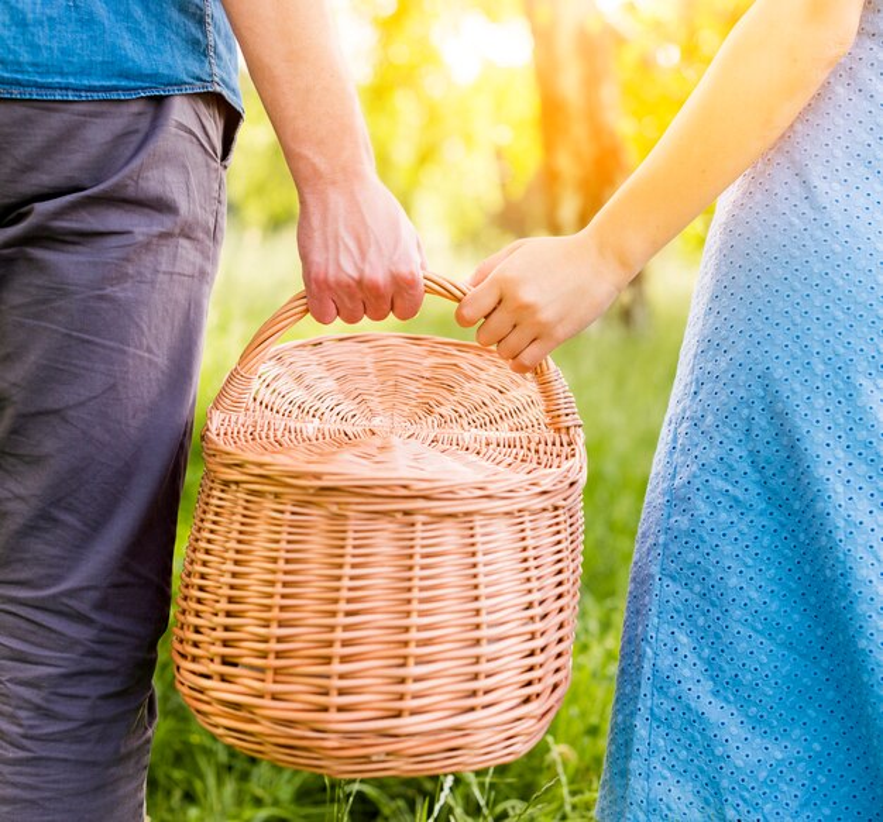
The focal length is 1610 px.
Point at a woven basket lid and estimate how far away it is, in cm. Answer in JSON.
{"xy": [395, 419], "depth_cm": 143.7}
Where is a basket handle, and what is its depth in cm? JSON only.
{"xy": [430, 285], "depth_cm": 129.5}
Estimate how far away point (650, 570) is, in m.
1.265
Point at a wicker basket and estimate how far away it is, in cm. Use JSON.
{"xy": [381, 554], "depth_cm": 116.4}
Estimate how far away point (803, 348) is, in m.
1.200
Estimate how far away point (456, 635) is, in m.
1.164
